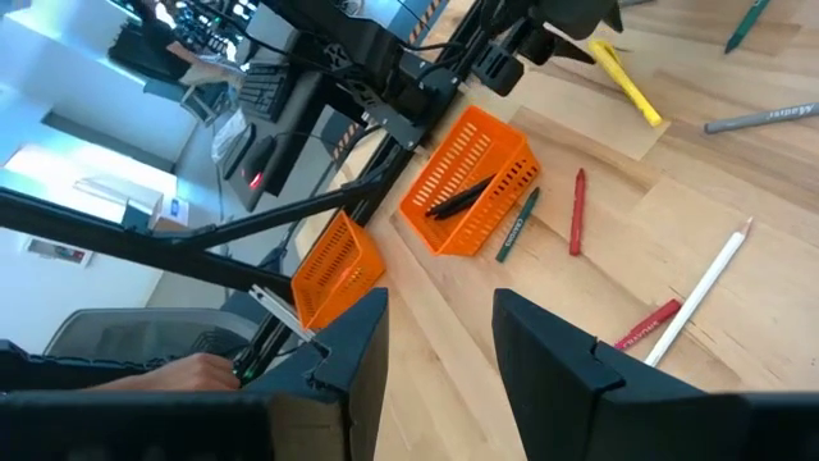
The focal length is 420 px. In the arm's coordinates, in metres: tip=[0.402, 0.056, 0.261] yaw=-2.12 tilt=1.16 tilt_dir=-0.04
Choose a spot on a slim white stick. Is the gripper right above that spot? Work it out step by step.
Slim white stick: at (737, 237)
Spot straight below the gripper: (742, 415)
Gap right in the picture ≈ 0.040 m
Gap up in the picture ≈ 0.111 m
Picture right, in the arm's axes = (cos(yaw), sin(yaw)) = (cos(-2.12), sin(-2.12)) = (-0.522, -0.853)
Picture up, in the arm's axes = (-sin(yaw), cos(yaw)) = (0.853, -0.522)
Move = gap right × picture right + gap up × picture up = 0.040 × (-0.522, -0.853) + 0.111 × (0.853, -0.522) = (0.074, -0.092) m
Target = tip + move = (0.402, 0.056) + (0.074, -0.092) = (0.476, -0.036) m
Length of the move = √(0.074² + (-0.092)²) = 0.118 m
Lined up (within 0.02 m)? 0.118 ≥ 0.02, so no
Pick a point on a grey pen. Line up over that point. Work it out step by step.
Grey pen: at (803, 110)
Spot straight below the gripper: (742, 415)
Gap right in the picture ≈ 0.105 m
Gap up in the picture ≈ 0.184 m
Picture right, in the arm's axes = (cos(yaw), sin(yaw)) = (cos(-2.12), sin(-2.12)) = (-0.522, -0.853)
Picture up, in the arm's axes = (-sin(yaw), cos(yaw)) = (0.853, -0.522)
Move = gap right × picture right + gap up × picture up = 0.105 × (-0.522, -0.853) + 0.184 × (0.853, -0.522) = (0.102, -0.186) m
Target = tip + move = (0.402, 0.056) + (0.102, -0.186) = (0.504, -0.130) m
Length of the move = √(0.102² + (-0.186)²) = 0.212 m
Lined up already (within 0.02 m)? 0.212 ≥ 0.02, so no
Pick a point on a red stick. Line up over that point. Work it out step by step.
Red stick: at (581, 173)
Spot straight below the gripper: (742, 415)
Gap right in the picture ≈ -0.048 m
Gap up in the picture ≈ 0.223 m
Picture right, in the arm's axes = (cos(yaw), sin(yaw)) = (cos(-2.12), sin(-2.12)) = (-0.522, -0.853)
Picture up, in the arm's axes = (-sin(yaw), cos(yaw)) = (0.853, -0.522)
Move = gap right × picture right + gap up × picture up = -0.048 × (-0.522, -0.853) + 0.223 × (0.853, -0.522) = (0.215, -0.075) m
Target = tip + move = (0.402, 0.056) + (0.215, -0.075) = (0.617, -0.019) m
Length of the move = √(0.215² + (-0.075)²) = 0.228 m
Lined up already (within 0.02 m)? 0.228 ≥ 0.02, so no
